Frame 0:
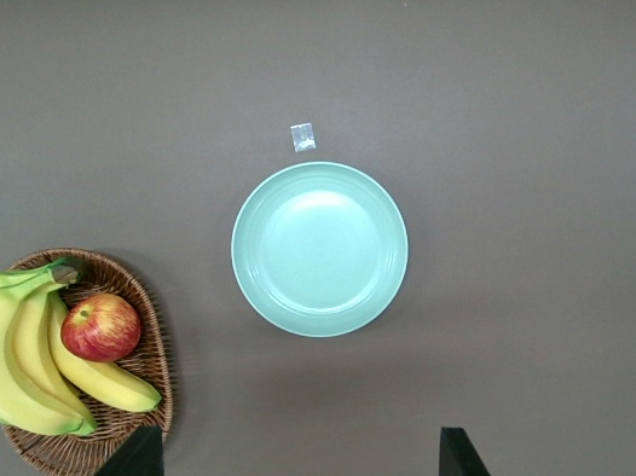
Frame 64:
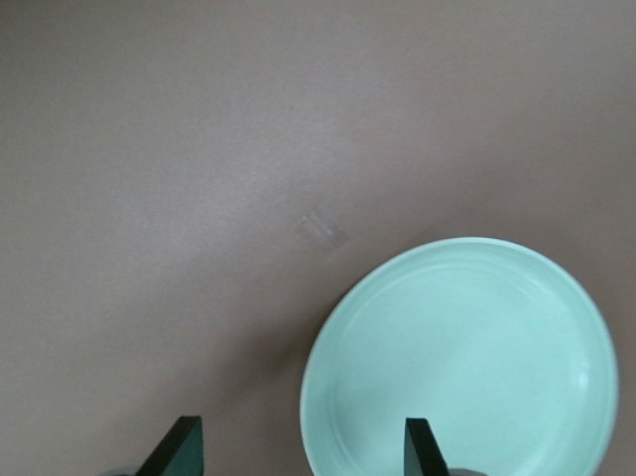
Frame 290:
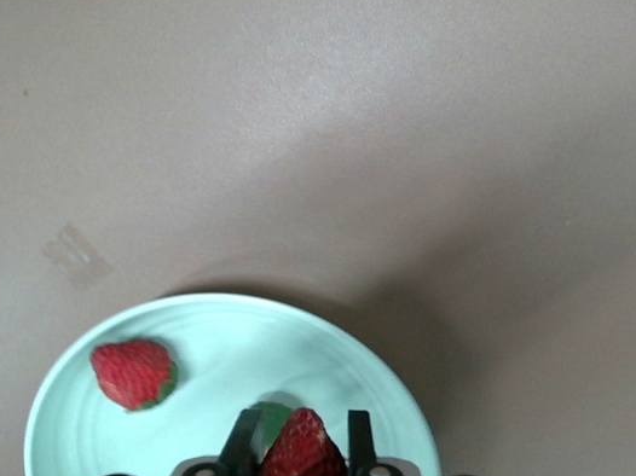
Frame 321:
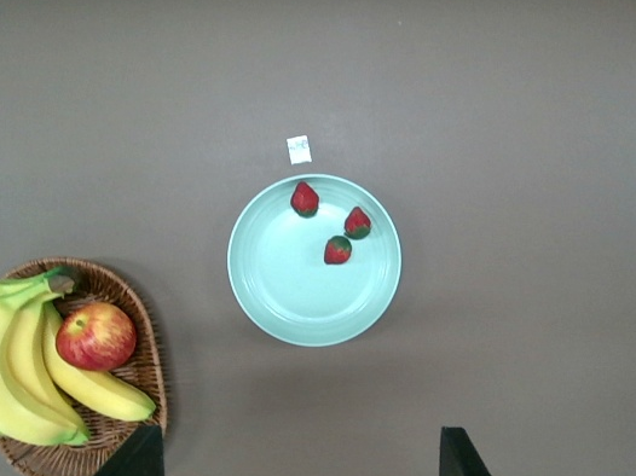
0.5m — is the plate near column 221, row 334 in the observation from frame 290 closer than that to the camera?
Yes.

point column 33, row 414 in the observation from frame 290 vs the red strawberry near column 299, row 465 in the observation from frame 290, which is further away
Point column 33, row 414 in the observation from frame 290.

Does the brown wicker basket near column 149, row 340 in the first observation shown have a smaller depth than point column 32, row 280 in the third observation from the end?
No.

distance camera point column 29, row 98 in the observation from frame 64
About 0.267m.

